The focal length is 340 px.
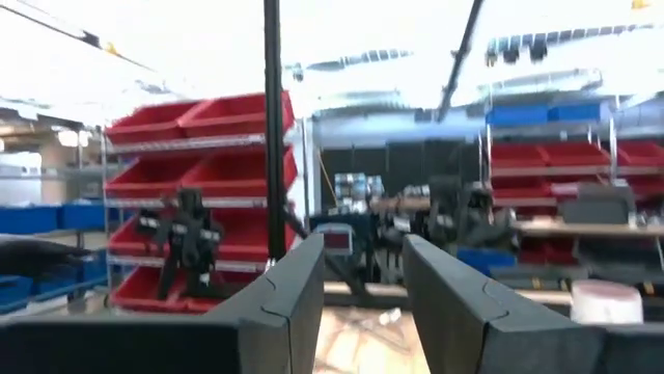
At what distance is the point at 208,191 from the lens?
1942 millimetres

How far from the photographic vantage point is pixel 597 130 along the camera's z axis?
161.10 inches

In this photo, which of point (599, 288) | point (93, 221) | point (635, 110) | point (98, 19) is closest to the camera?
point (599, 288)

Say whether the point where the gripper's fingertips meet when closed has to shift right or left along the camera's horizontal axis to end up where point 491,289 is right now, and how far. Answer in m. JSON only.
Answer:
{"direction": "right", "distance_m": 0.023}

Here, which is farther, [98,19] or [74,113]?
[74,113]

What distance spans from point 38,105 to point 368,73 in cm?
360.0

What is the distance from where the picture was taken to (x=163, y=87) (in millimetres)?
3652

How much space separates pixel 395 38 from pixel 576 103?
243.0 centimetres

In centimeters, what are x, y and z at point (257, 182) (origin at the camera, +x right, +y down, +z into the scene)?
(-39.9, -4.0, 184.1)

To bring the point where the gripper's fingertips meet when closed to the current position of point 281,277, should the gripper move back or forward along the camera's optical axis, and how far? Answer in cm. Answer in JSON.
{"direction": "back", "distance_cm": 3.6}

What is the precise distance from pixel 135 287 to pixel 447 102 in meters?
4.263

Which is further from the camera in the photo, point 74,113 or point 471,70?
point 471,70

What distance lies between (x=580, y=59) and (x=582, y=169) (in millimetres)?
1335

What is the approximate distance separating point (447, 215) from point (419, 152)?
14.428 feet

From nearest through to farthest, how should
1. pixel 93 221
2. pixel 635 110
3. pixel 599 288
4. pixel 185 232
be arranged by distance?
pixel 599 288 < pixel 185 232 < pixel 93 221 < pixel 635 110

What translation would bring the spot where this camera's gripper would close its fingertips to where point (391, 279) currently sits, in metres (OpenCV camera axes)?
(0.546, 0.810, 2.986)

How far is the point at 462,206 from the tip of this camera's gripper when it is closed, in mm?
558

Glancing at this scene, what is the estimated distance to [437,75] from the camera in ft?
14.637

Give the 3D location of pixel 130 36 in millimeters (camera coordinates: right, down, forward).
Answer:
(-1906, -1449, 3166)

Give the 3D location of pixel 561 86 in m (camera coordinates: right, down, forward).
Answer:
(2.910, -1.297, 4.204)

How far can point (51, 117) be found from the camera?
325.8 centimetres

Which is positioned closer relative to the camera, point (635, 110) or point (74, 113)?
point (74, 113)

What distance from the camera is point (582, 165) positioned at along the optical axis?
3.905 m

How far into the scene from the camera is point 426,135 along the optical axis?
4845 millimetres

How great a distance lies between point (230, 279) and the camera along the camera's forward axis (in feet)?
6.687

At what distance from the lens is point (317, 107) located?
4.980 metres

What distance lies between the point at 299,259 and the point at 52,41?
3851mm
